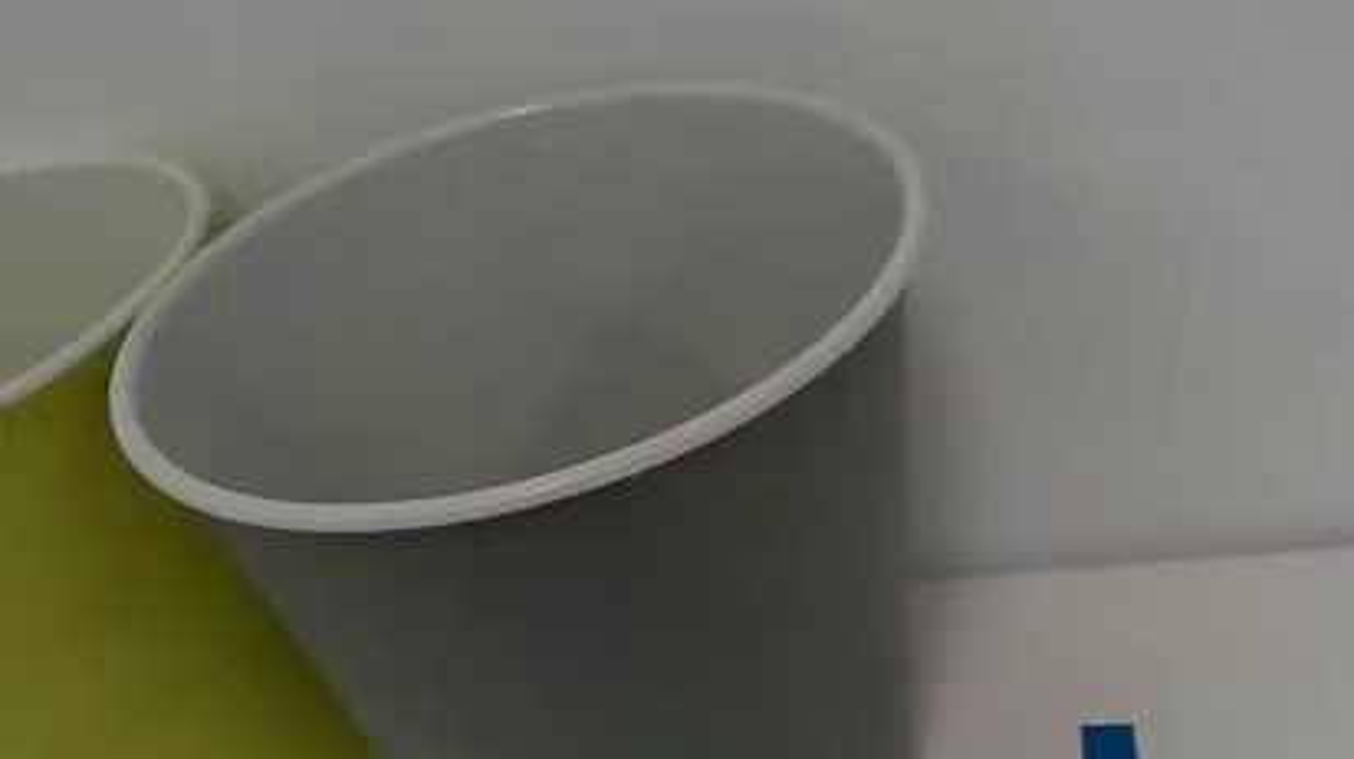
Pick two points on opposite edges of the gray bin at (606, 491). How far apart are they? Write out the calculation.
True size ≈ 17.2 cm
Edge pixels: (229, 537), (906, 548)
Size in the image = √((906 - 229)² + (548 - 537)²) = 677 px
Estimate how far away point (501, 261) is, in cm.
42.5
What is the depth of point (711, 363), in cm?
44.2
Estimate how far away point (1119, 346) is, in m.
0.476
